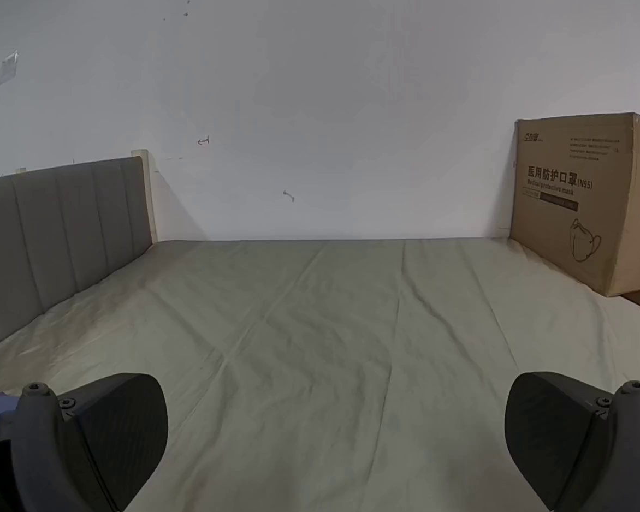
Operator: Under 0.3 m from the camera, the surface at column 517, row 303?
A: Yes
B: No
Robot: B
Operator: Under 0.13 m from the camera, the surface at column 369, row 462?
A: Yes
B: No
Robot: B
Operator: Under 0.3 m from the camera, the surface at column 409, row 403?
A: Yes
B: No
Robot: B
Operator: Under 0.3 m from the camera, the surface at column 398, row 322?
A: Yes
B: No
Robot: B
